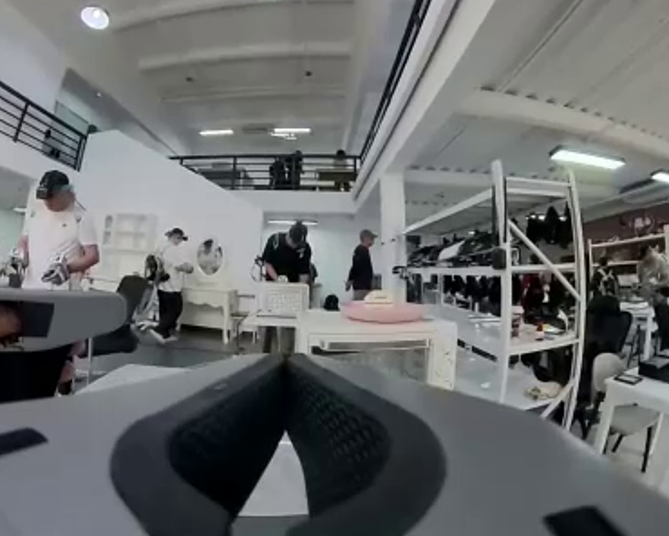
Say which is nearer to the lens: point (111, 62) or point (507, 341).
point (507, 341)
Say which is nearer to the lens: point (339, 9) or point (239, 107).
point (339, 9)
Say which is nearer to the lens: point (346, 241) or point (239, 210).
point (239, 210)
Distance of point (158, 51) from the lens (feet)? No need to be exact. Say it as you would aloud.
thirteen feet
